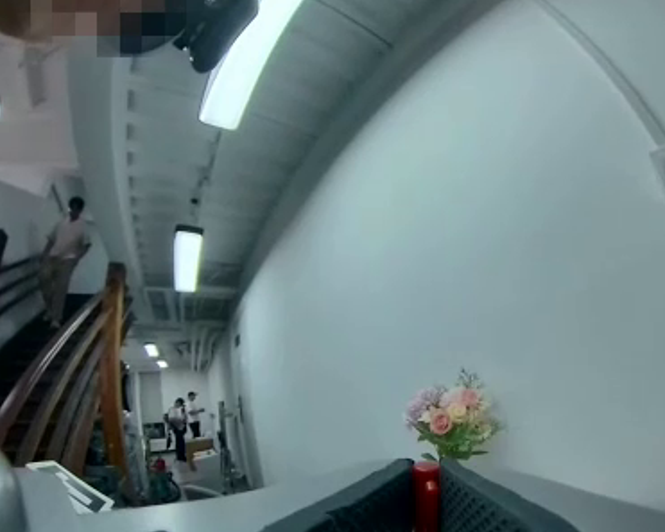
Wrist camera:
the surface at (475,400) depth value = 39.4 cm.
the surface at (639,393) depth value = 22.8 cm.
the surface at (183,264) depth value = 257.6 cm.
